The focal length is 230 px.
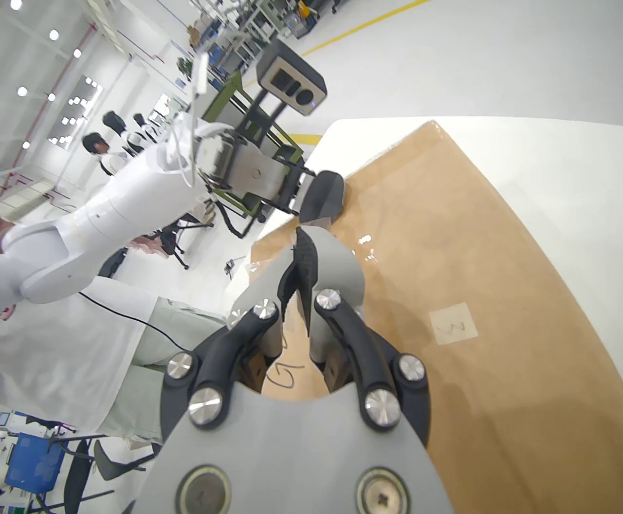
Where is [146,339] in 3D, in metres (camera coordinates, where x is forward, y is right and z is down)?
(0.614, -0.416, 0.248)

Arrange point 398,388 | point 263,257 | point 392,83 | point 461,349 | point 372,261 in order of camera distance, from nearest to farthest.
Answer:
point 398,388 < point 461,349 < point 372,261 < point 263,257 < point 392,83

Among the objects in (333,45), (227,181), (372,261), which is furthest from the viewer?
(333,45)

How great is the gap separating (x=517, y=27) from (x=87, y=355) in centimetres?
229.5

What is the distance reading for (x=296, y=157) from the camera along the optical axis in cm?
177.2

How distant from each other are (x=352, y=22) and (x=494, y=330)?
3661mm

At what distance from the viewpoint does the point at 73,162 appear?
180.16 inches

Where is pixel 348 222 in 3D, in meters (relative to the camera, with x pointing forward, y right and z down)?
(0.203, 0.041, -0.022)

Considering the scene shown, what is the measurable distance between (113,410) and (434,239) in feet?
2.513

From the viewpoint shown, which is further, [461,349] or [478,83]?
[478,83]

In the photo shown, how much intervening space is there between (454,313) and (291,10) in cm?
497.8

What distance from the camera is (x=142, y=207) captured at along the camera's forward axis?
0.332 meters

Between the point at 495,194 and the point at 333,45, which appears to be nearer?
the point at 495,194

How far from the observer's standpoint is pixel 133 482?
1.633m

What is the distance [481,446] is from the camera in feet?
0.302

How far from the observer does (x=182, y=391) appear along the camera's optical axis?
0.064 meters

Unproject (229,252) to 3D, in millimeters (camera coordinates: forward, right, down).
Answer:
(2185, -668, 45)

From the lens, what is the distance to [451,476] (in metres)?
0.094

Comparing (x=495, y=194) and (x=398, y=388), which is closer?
(x=398, y=388)

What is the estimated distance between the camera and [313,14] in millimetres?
3281

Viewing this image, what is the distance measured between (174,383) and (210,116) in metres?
1.686

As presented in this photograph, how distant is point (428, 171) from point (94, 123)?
22.615 ft

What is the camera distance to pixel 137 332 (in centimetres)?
59.8
